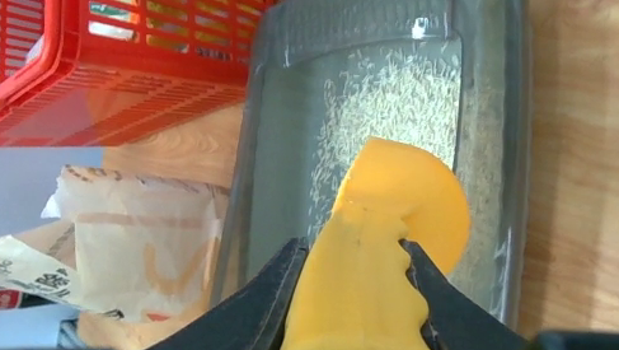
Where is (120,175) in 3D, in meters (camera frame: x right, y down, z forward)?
(-0.166, 0.000, 0.495)

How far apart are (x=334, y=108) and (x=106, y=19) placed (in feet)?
0.684

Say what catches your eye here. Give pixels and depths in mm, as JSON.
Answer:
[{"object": "yellow scoop", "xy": [394, 196], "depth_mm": 171}]

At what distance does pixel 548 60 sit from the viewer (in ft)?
1.223

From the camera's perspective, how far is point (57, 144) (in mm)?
766

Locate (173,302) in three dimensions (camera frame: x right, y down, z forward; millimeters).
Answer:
(-120, 114, 494)

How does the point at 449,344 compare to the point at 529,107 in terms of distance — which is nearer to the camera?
the point at 449,344

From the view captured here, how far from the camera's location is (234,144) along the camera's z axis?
0.648 m

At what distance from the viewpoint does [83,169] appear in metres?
0.473

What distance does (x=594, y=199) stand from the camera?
1.123 ft

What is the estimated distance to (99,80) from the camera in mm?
494

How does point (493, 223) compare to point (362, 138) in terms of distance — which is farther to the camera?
point (362, 138)

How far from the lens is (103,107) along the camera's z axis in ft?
1.920

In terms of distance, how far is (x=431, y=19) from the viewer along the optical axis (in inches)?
14.11

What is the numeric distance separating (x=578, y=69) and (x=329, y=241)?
303 millimetres

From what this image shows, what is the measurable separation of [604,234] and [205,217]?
1.135 ft

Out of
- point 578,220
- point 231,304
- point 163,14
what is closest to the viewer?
point 231,304

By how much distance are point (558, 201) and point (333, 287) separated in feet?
1.021
